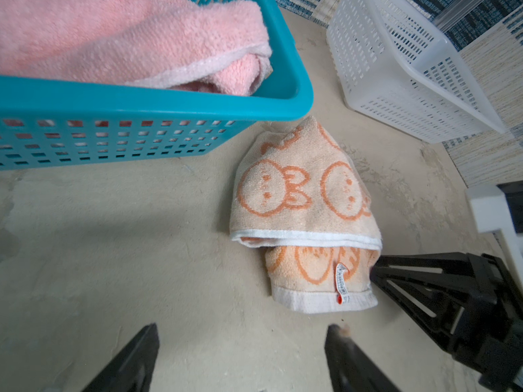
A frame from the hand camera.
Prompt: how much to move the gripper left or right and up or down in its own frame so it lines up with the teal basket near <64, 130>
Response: left: 8 cm, then up: 6 cm

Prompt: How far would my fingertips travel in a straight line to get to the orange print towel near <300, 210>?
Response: around 12 cm

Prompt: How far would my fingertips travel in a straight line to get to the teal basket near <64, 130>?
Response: around 11 cm

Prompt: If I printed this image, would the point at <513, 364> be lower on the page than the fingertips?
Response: yes

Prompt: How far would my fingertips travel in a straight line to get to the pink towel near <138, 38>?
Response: around 13 cm

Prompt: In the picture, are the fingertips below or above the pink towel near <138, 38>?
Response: below

